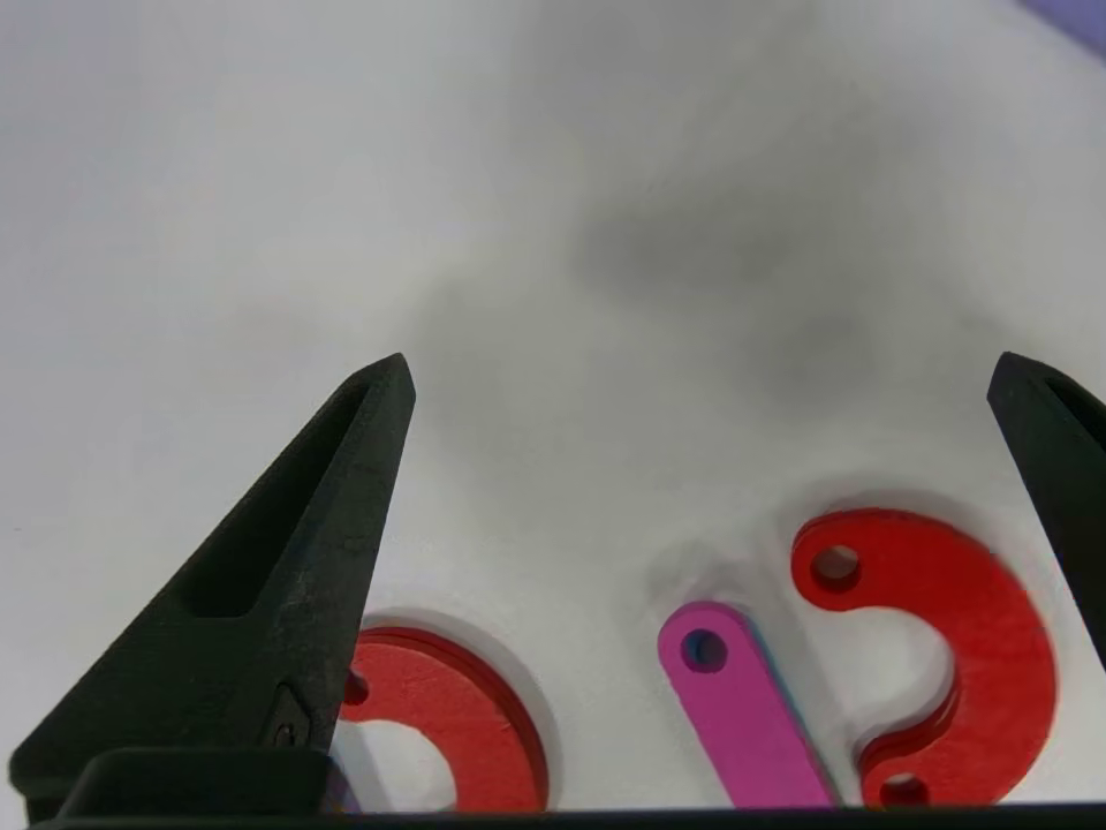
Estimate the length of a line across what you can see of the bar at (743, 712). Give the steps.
Real size ≈ 2.1 cm
Endpoints: (697, 735), (786, 692)
Size in pixels = sqrt((786 - 697)^2 + (735 - 692)^2) = 99 px
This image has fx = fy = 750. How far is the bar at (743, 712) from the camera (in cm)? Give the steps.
Distance from the camera = focal length * real size / size in pixels = 750 * 2.1 / 99 = 15.9 cm
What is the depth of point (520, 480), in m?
0.165
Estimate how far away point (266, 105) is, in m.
0.164
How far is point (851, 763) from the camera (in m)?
0.161
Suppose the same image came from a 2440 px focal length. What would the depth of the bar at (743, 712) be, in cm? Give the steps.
Distance from the camera = focal length * real size / size in pixels = 2440 * 2.1 / 99 = 51.8 cm
